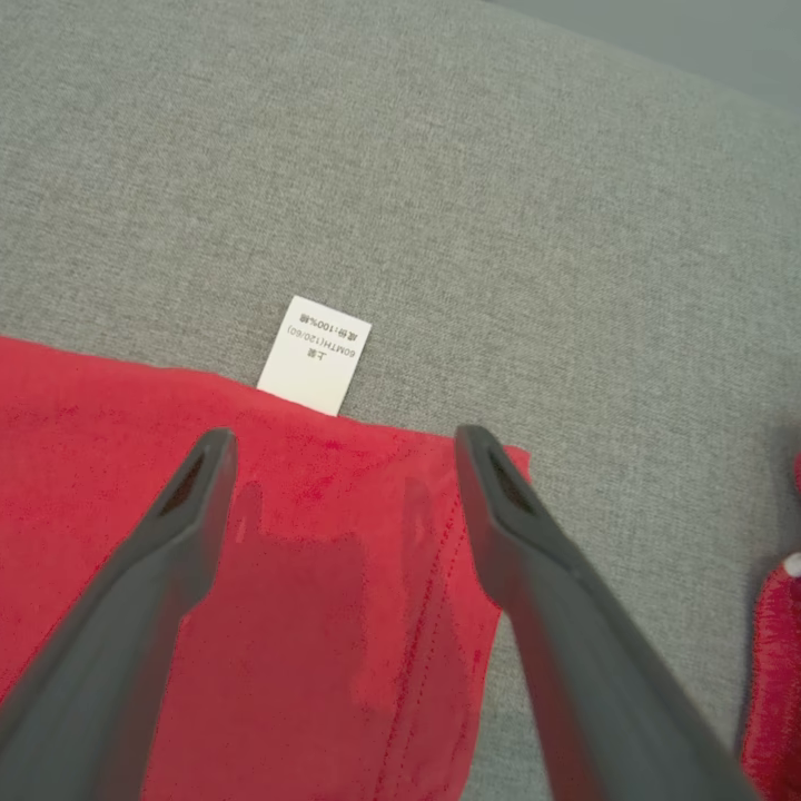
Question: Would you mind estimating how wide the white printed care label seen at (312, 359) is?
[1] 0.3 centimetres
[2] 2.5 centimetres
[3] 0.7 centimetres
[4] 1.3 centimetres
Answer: [2]

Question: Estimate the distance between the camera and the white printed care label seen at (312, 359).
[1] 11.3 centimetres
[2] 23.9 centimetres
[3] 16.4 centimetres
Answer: [3]

